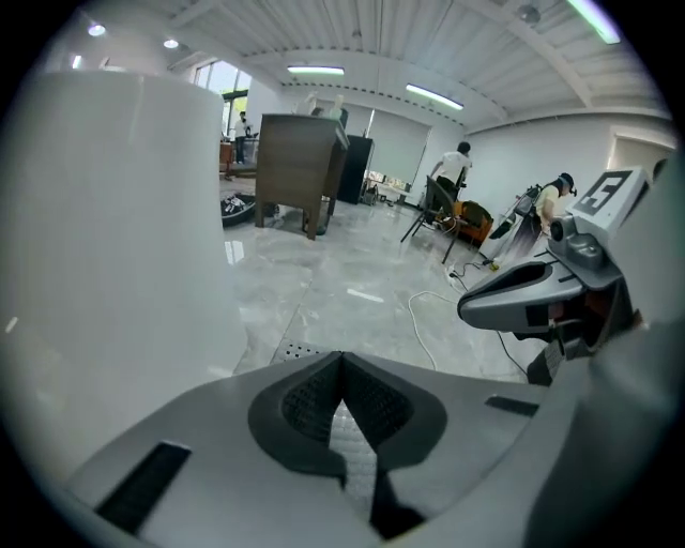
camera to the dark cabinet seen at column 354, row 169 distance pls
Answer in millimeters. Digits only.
2253
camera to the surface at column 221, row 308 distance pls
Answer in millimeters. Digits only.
292
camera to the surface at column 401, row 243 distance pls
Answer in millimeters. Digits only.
1478
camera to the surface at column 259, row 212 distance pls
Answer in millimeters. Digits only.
1025
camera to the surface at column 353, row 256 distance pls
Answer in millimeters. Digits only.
1033
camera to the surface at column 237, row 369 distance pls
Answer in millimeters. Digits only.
368
